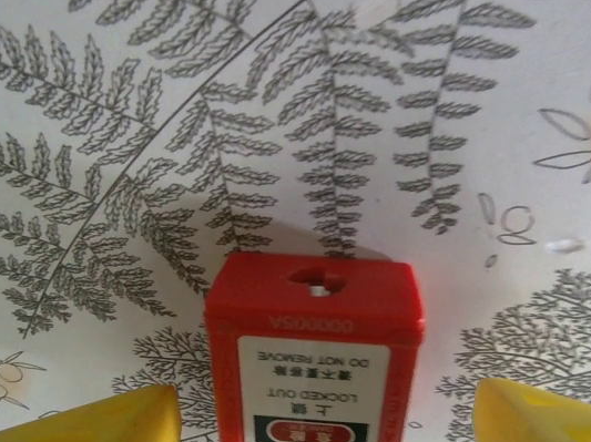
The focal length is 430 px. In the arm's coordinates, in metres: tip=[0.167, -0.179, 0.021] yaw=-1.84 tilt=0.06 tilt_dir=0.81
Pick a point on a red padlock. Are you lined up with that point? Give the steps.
Red padlock: at (316, 338)
Going straight down, the gripper lands at: (327, 403)
Gap right in the image ≈ -0.001 m
Gap up in the image ≈ 0.025 m
Image right, in the arm's axes = (cos(yaw), sin(yaw)) = (cos(-1.84), sin(-1.84)) = (-0.266, -0.964)
Image up, in the arm's axes = (-sin(yaw), cos(yaw)) = (0.964, -0.266)
Move = gap right × image right + gap up × image up = -0.001 × (-0.266, -0.964) + 0.025 × (0.964, -0.266) = (0.024, -0.006) m
New position = tip + move = (0.167, -0.179) + (0.024, -0.006) = (0.191, -0.185) m
Distance to move = √(0.024² + (-0.006)²) = 0.025 m
Lined up (within 0.02 m)? 0.025 ≥ 0.02, so no
